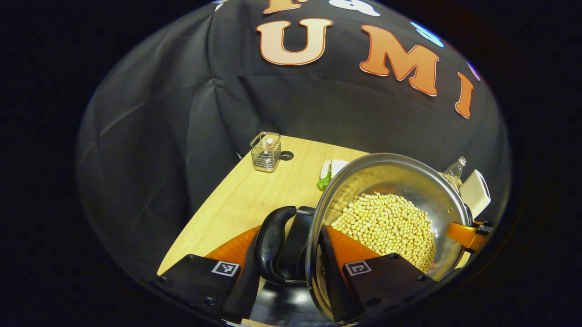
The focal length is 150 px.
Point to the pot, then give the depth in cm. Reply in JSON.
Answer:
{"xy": [391, 177], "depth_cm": 19.1}

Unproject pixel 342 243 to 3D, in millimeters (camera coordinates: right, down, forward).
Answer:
(42, 73, 97)

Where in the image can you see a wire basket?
(266,152)

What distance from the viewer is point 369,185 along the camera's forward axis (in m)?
0.20

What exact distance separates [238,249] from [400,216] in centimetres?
22.9

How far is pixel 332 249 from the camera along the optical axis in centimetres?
9.1

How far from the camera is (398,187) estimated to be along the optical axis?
0.20 m

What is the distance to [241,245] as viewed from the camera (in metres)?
0.10

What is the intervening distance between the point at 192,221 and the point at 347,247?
29.8 centimetres

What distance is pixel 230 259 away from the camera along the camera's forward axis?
77 mm

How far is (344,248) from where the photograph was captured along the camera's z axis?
0.294 feet

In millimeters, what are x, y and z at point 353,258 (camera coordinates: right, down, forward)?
(44, 74, 75)

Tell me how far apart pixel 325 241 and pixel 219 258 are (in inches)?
3.39

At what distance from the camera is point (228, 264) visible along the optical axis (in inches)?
2.61

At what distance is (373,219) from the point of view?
17.3 cm
